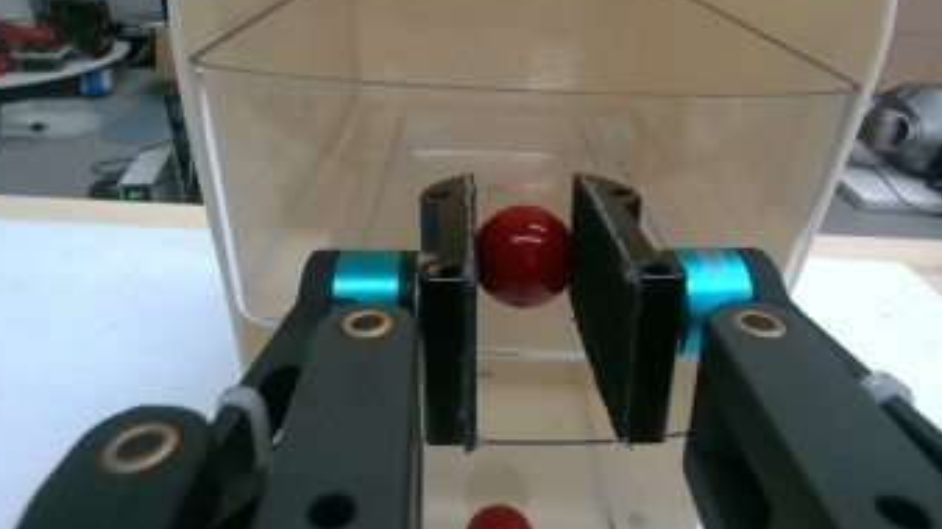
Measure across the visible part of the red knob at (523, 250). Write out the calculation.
Real size ~ 1.6 cm
Endpoints: (523, 207), (523, 307)
Apparent size = 307 - 207 = 100 px
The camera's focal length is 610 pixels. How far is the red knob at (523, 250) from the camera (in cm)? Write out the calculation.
Distance = focal length * real size / apparent size = 610 * 1.6 / 100 = 9.8 cm
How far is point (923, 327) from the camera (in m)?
0.324
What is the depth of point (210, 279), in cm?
31.2
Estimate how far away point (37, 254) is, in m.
0.328
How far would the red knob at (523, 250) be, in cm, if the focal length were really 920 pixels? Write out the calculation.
Distance = focal length * real size / apparent size = 920 * 1.6 / 100 = 14.7 cm
